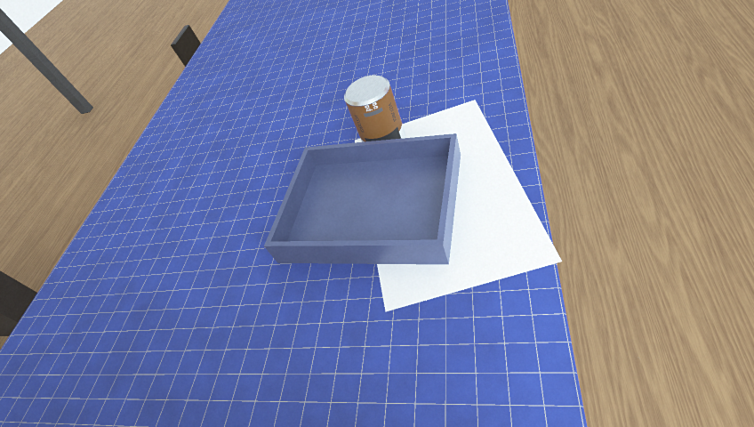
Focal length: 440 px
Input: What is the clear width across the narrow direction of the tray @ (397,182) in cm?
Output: 18.5
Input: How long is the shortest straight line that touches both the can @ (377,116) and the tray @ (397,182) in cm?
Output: 1.0
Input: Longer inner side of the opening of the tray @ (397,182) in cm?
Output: 23.8
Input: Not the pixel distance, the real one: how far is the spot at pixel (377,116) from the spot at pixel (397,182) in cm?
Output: 10.6
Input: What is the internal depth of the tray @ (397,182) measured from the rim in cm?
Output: 3.6
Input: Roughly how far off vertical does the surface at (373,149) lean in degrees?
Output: 2
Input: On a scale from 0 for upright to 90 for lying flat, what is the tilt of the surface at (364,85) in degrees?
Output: 90
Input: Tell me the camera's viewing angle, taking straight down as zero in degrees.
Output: 43
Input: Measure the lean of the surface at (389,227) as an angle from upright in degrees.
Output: 90
